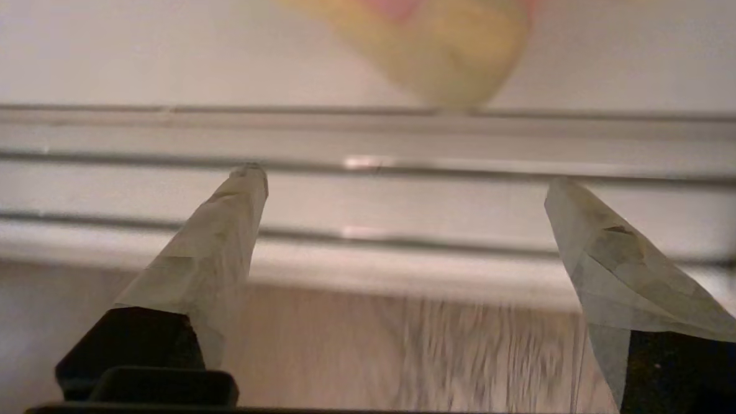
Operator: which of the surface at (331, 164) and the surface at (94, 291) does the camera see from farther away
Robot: The surface at (94, 291).
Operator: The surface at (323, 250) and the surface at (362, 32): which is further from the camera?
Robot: The surface at (323, 250).
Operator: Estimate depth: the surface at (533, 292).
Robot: 8.7 inches.
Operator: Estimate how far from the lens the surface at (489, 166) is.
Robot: 8.2 inches.
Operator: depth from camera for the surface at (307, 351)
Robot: 13.0 inches.
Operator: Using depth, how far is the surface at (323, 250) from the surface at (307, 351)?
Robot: 5.3 inches.
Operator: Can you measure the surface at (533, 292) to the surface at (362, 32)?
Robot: 6.5 inches.
